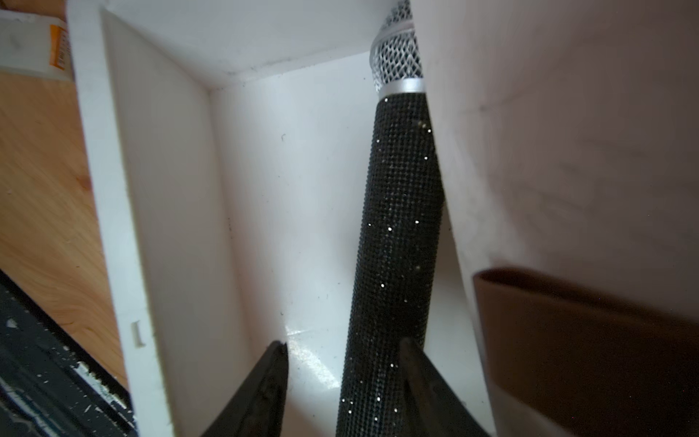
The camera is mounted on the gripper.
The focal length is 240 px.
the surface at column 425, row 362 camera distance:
7.9 cm
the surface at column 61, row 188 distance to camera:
24.3 cm
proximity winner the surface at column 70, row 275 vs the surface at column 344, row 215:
the surface at column 344, row 215
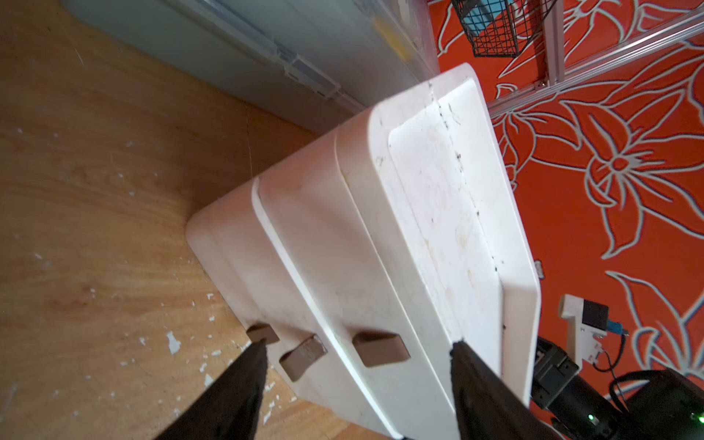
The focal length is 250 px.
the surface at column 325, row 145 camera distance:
13.4 cm
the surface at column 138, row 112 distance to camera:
25.7 cm
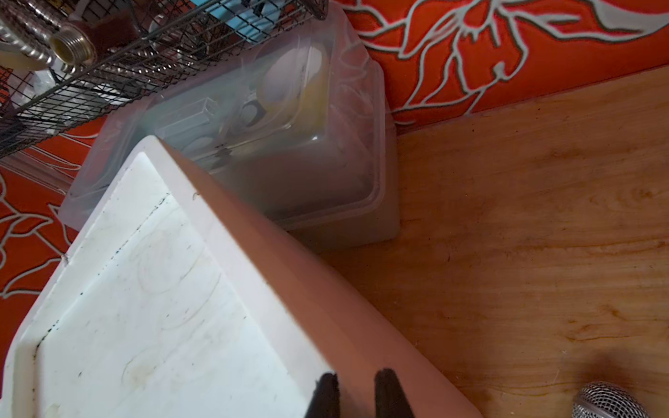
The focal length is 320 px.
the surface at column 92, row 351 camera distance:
22.4 cm
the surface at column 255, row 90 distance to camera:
34.3 cm
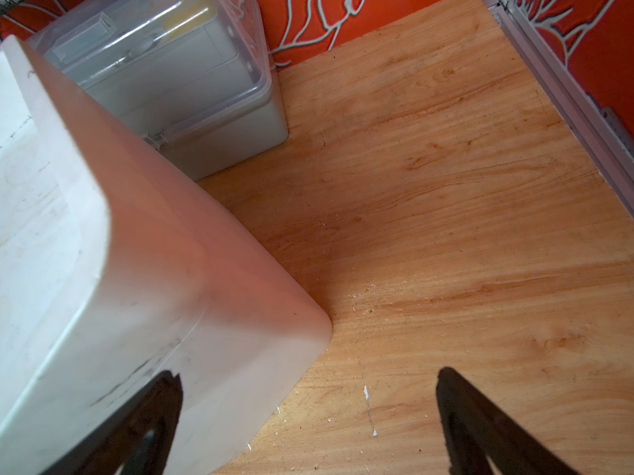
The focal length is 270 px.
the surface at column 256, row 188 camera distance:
43.7 cm
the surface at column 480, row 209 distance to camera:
32.2 cm
